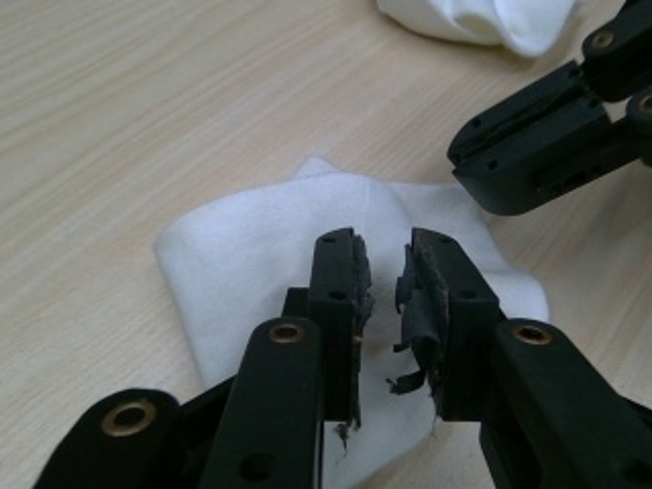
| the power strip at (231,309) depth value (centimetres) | not visible |
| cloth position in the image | (259,245) |
